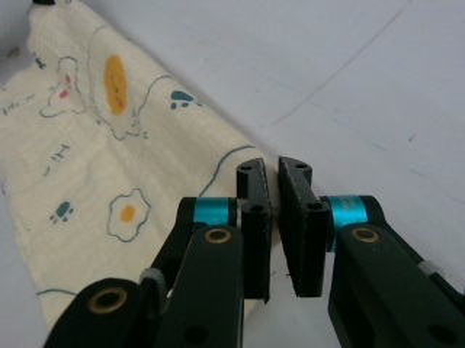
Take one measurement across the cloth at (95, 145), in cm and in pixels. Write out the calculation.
Real size ≈ 13.9 cm
Edges: (16, 237), (162, 68)
Size in the image = √((162 − 16)² + (237 − 68)²) = 223 px
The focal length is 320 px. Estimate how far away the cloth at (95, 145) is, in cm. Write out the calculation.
Distance from the camera = focal length × real size ÷ size in the image = 320 × 13.9 ÷ 223 = 19.9 cm
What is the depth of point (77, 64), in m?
0.24
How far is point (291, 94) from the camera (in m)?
0.18
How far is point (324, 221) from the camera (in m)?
0.08
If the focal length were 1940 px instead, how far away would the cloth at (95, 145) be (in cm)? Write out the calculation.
Distance from the camera = focal length × real size ÷ size in the image = 1940 × 13.9 ÷ 223 = 120.9 cm
